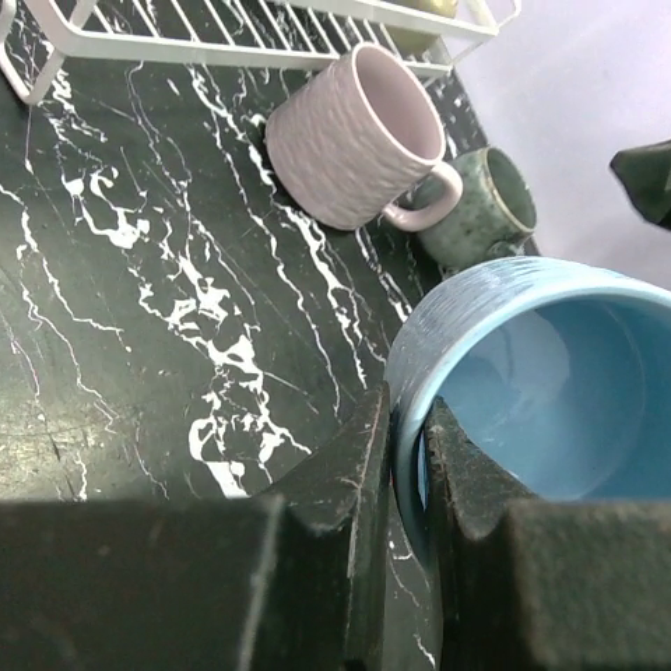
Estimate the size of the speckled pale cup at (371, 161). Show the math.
Actual size ≈ 13.4 cm
Endpoints: (310, 80), (422, 228)
Size in pixels = √((422 - 310)² + (228 - 80)²) = 186 px
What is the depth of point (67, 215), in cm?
25.2
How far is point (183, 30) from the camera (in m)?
0.355
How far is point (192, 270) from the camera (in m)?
0.293
